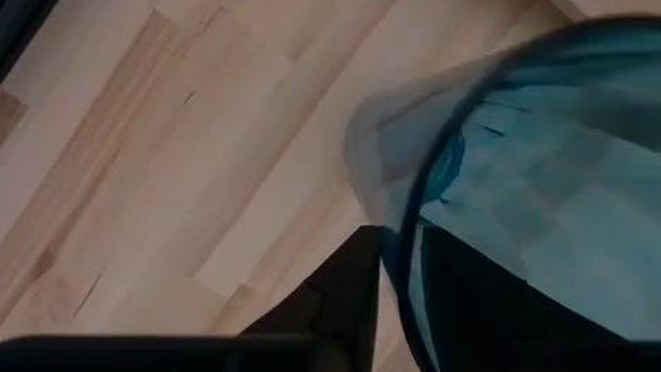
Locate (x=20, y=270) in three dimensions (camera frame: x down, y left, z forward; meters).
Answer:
(0.044, 0.161, 0.250)

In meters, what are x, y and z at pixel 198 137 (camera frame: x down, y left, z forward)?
(-0.025, 0.067, 0.240)

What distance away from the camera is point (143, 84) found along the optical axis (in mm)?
235

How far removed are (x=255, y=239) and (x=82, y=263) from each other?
90 mm

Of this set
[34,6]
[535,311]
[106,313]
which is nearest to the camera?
[535,311]

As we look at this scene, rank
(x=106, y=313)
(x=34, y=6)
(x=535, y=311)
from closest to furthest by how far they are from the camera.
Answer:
(x=535, y=311) → (x=34, y=6) → (x=106, y=313)

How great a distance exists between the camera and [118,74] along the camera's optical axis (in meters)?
0.234

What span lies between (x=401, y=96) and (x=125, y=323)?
191mm

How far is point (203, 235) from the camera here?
249 millimetres

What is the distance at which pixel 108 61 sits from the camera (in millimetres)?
233

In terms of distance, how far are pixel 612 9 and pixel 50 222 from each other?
11.49 inches

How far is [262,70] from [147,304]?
0.458ft

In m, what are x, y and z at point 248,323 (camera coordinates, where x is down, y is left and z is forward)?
(0.075, 0.045, 0.257)

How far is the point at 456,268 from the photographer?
0.266 ft

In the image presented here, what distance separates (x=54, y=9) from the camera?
22.8 cm

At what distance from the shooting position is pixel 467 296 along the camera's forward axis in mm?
73

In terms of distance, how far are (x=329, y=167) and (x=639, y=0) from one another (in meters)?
0.165

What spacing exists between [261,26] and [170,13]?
4.4 centimetres

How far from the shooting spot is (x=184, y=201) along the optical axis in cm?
24.5

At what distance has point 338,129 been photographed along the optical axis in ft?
0.789

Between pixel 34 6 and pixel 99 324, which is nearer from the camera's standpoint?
pixel 34 6

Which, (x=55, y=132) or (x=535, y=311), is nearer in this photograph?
(x=535, y=311)
